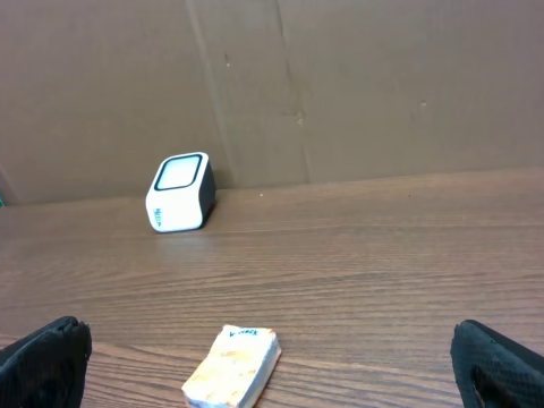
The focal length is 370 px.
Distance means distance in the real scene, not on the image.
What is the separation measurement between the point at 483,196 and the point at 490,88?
0.152 meters

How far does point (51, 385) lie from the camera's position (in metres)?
0.082

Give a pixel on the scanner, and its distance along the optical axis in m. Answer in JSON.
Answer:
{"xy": [180, 194], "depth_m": 0.564}

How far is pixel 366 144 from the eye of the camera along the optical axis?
0.594 m

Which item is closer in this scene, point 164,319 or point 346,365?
point 346,365

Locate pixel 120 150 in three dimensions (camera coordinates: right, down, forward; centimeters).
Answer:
(-31.0, -11.1, 75.7)

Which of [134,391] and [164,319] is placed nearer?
[134,391]

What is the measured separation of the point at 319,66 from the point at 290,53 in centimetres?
4.8

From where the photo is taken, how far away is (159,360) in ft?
1.135

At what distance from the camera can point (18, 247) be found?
662 mm

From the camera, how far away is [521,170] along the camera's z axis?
53.1cm

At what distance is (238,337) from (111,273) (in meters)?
0.273

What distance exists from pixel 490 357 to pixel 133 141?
2.467 feet

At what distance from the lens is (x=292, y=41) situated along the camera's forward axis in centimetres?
55.3

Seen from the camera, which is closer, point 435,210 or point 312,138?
point 435,210

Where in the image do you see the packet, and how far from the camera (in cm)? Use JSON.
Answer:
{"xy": [232, 365], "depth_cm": 29.2}

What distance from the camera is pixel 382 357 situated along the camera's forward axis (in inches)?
11.75

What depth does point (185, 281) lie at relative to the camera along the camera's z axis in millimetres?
455

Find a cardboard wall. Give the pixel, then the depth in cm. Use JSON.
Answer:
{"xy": [372, 78], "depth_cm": 54.4}

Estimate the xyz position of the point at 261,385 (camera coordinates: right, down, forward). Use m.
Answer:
(-0.008, 0.143, 0.288)
